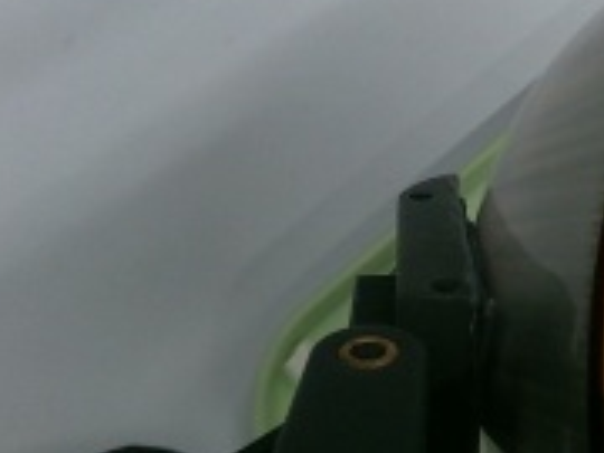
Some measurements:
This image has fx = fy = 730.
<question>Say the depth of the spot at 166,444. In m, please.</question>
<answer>0.20 m</answer>
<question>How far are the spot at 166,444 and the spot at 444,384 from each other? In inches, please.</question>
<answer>5 in</answer>
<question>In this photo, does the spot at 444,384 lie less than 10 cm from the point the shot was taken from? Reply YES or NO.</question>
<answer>YES</answer>
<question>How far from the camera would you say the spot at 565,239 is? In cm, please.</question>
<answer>8 cm</answer>
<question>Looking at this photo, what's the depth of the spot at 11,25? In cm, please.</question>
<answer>22 cm</answer>
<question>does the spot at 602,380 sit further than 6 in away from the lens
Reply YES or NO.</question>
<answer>NO</answer>
